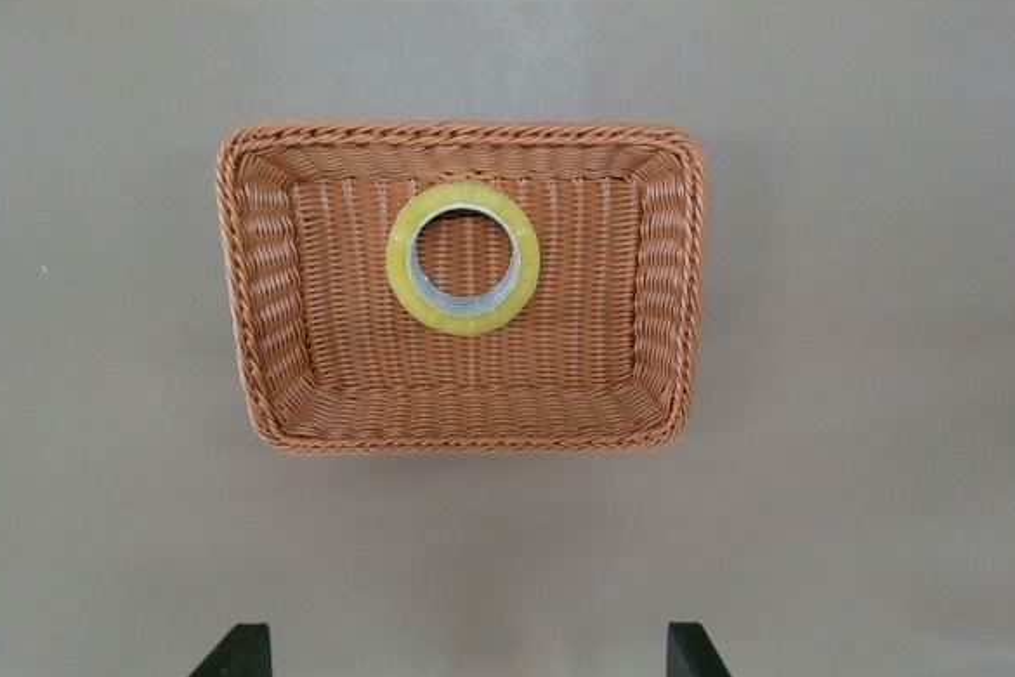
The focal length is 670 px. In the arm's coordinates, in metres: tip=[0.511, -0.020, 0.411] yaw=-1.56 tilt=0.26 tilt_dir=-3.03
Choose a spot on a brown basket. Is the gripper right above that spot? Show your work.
Brown basket: at (590, 368)
Spot straight below the gripper: (486, 303)
Gap right in the picture: about 0.086 m
Gap up in the picture: about -0.068 m
Picture right, in the arm's axes = (cos(yaw), sin(yaw)) = (cos(-1.56), sin(-1.56)) = (0.011, -1.000)
Picture up, in the arm's axes = (-sin(yaw), cos(yaw)) = (1.000, 0.011)
Move = gap right * picture right + gap up * picture up = 0.086 * (0.011, -1.000) + (-0.068) * (1.000, 0.011) = (-0.067, -0.087) m
New position = tip + move = (0.511, -0.020) + (-0.067, -0.087) = (0.444, -0.107) m
Length of the move = sqrt((-0.067)^2 + (-0.087)^2) = 0.110 m
Lined up (within 0.02 m)? 0.110 >= 0.02, so no
